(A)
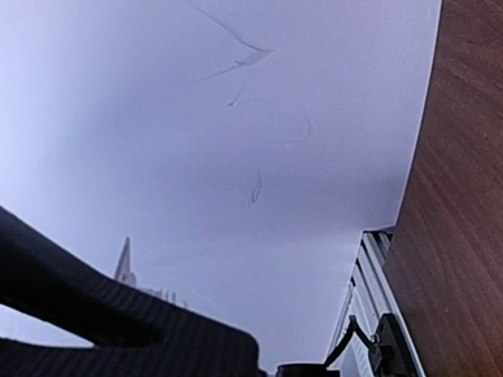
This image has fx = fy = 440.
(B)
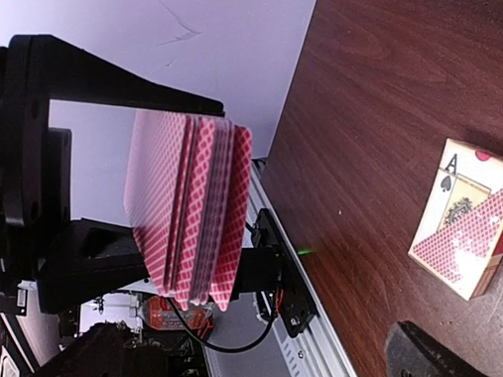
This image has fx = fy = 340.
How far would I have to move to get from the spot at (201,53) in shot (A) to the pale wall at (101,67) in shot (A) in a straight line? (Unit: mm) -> About 99 millimeters
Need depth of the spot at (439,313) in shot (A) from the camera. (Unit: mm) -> About 333 millimeters
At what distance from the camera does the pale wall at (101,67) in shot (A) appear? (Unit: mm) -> About 402 millimeters
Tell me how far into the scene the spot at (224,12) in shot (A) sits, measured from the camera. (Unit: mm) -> About 385 millimeters
